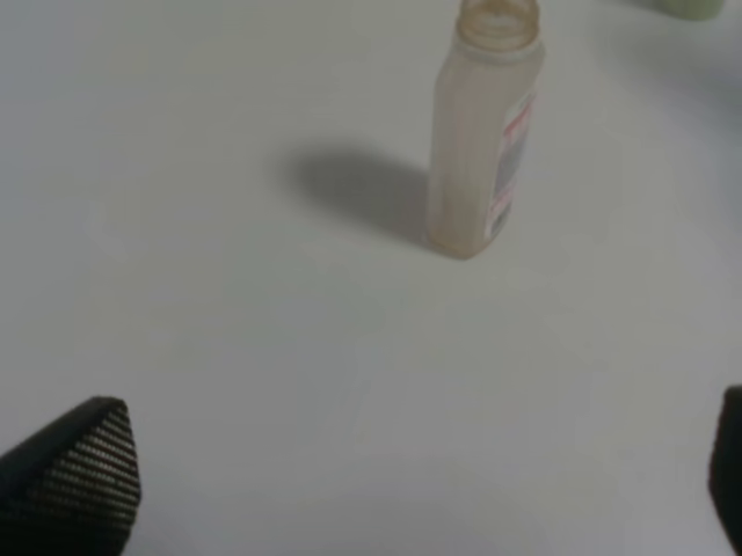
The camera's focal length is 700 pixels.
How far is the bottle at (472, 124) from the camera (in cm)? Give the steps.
True span: about 4.7 cm
Endpoints: (433, 116), (526, 135)
Span in pixels = sqrt((526 - 433)^2 + (135 - 116)^2) = 95 px
Depth = focal length * true span / span in pixels = 700 * 4.7 / 95 = 34.6 cm
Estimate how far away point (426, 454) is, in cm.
31.9
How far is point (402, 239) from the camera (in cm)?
40.3
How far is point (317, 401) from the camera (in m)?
0.338
